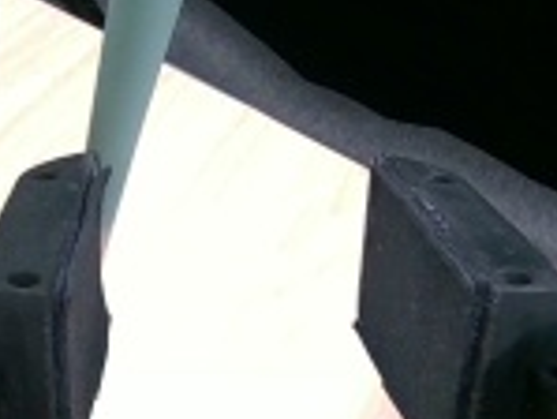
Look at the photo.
What's the depth of the point at (229, 260) in this frame? A rough figure will do.
=> 53 cm or so.
For my depth test, please say which of the point at (226, 308) and the point at (517, 252) is the farther object.
=> The point at (226, 308) is more distant.
Taking 190 cm as the threshold, is the point at (469, 99) beyond it from the camera?
=> No
Given 100 cm, is the point at (207, 129) nearer the camera than that?
=> Yes
